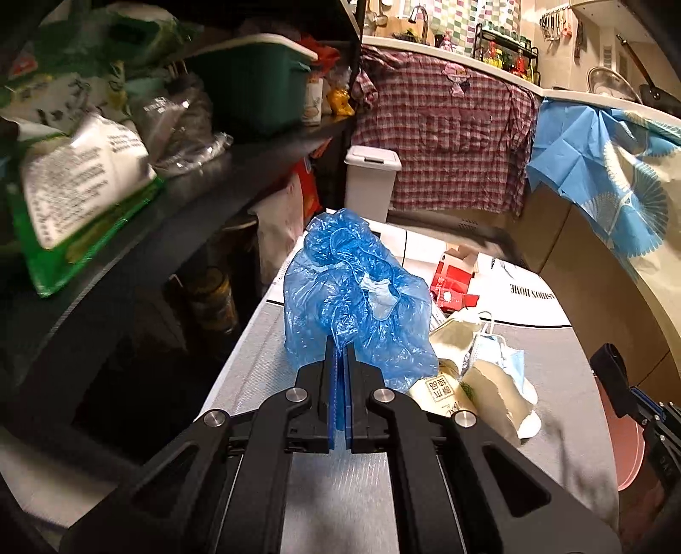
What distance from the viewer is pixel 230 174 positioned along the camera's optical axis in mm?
214

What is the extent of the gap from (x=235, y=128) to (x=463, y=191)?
0.99 m

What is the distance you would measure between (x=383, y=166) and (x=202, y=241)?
2.432 feet

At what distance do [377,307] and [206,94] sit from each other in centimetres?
33.7

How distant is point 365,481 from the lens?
158mm

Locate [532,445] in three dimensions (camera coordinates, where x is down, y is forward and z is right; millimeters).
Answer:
(172, 172, 197)

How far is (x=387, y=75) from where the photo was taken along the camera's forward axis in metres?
0.77

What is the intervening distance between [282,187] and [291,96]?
197 millimetres

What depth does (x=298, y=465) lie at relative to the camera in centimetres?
16.3

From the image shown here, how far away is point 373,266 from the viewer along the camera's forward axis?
0.15m

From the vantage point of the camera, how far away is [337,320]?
0.13m

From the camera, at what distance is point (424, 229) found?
3.824 ft

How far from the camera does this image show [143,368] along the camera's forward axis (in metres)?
0.26

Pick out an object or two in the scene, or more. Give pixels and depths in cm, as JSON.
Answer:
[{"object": "grey table", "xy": [332, 489], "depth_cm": 15.0}, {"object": "crumpled blue plastic cover", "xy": [357, 298], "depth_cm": 13.9}]

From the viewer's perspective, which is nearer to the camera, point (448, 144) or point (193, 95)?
point (193, 95)

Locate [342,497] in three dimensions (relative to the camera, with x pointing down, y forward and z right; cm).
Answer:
(16.6, 14.6, 0.2)

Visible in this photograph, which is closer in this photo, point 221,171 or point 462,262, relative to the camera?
point 221,171

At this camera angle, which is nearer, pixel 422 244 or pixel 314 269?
pixel 314 269
